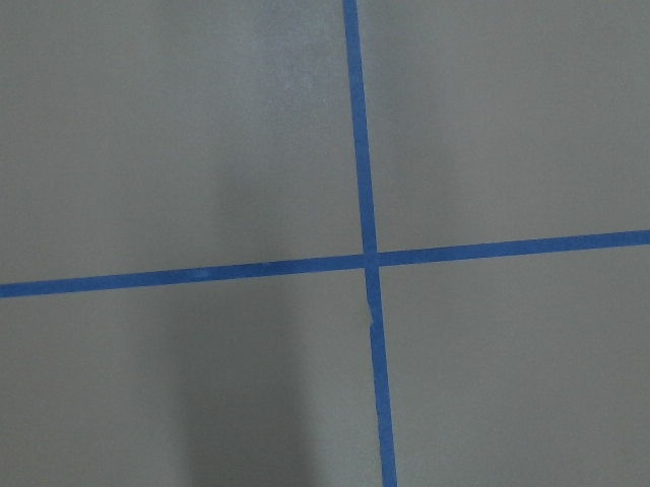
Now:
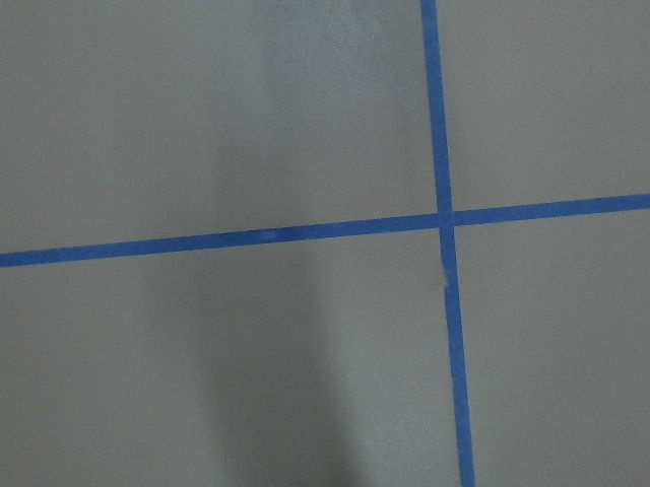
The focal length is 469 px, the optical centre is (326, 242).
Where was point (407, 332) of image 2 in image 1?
[335, 368]
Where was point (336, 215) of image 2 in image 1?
[268, 255]
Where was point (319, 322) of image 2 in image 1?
[249, 358]
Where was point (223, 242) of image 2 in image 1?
[159, 280]
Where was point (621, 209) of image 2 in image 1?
[533, 252]
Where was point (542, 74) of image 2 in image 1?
[458, 128]
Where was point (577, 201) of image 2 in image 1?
[492, 244]
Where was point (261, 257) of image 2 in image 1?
[195, 294]
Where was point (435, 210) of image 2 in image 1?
[361, 251]
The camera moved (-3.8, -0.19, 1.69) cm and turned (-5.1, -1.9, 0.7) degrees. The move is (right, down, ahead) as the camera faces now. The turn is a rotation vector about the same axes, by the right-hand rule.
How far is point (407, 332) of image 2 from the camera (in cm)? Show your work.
Match in image 1: (335, 368)
Lens distortion: small
Without the rotation = (335, 368) rotated by (5.1, 1.9, -0.7) degrees = (352, 324)
Shift in x = 352 − 407 = -55 px
Pixels from centre = 352 − 326 = 26 px
Depth = (focal length × move right − pixels from centre × move ahead) ÷ shift = (469 × (-3.8) − 26 × 1.69) ÷ (-55) = (-1782.2 − 43.94) ÷ (-55) = -1826.14 ÷ (-55) = 33.2 cm
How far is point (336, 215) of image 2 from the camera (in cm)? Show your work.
Match in image 1: (268, 255)
Lens distortion: small
Without the rotation = (268, 255) rotated by (5.1, 1.9, -0.7) degrees = (284, 214)
Shift in x = 284 − 336 = -52 px
Pixels from centre = 284 − 326 = -42 px
Depth = (focal length × move right − pixels from centre × move ahead) ÷ shift = (469 × (-3.8) − (-42) × 1.69) ÷ (-52) = (-1782.2 − (-70.98)) ÷ (-52) = -1711.22 ÷ (-52) = 32.9 cm
